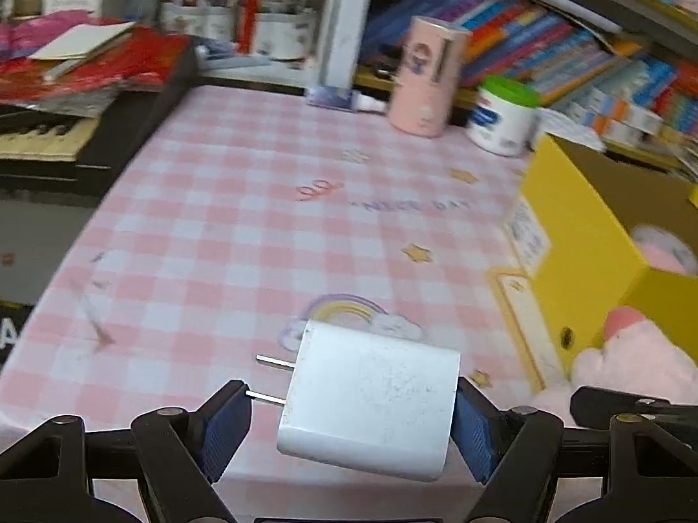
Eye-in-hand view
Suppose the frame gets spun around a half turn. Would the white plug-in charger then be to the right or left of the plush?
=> right
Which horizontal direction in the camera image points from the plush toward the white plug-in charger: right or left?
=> left
